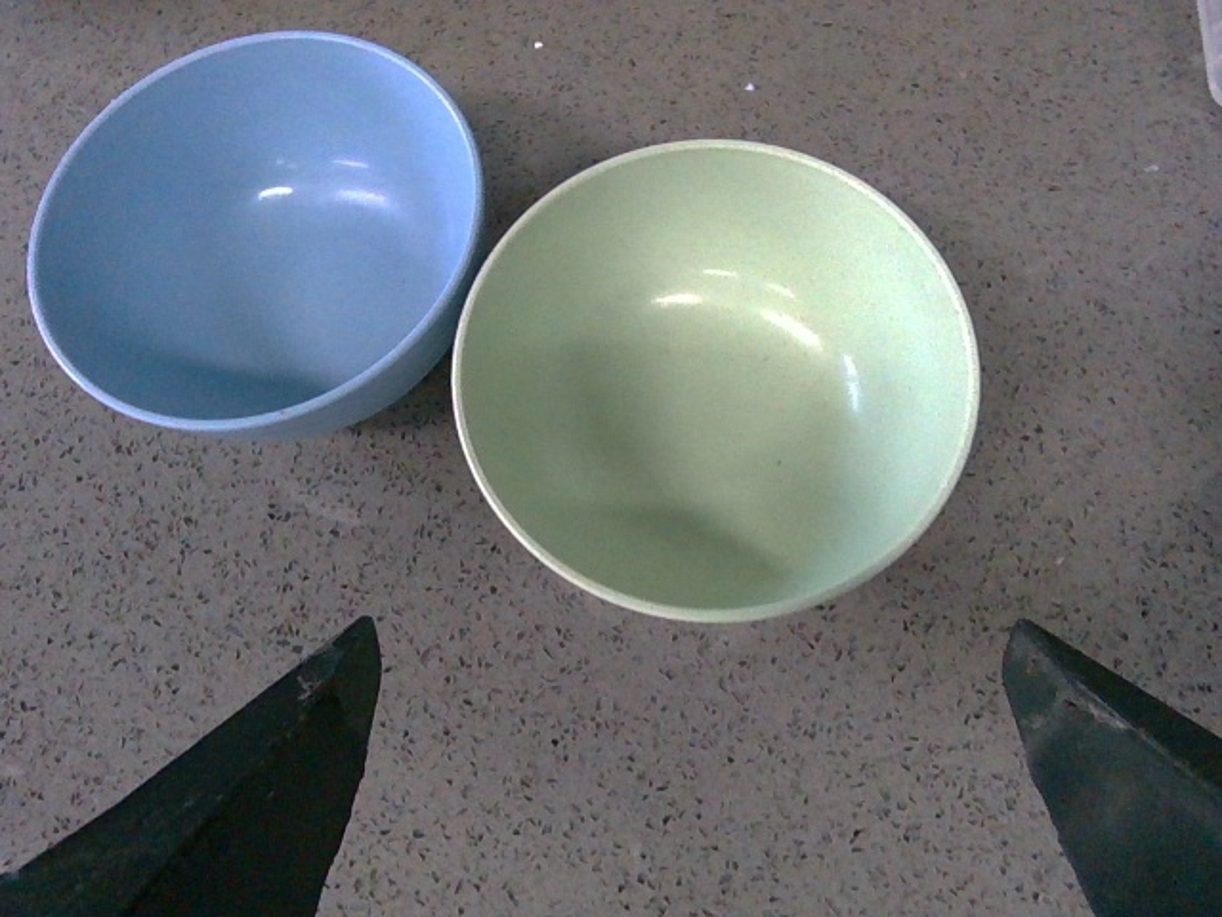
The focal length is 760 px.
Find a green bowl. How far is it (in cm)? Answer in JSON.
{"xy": [718, 367], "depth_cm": 25.0}
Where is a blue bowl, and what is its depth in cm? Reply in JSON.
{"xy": [256, 237], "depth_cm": 27.0}
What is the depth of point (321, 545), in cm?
24.6
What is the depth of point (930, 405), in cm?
20.0
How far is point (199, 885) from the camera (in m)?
0.063
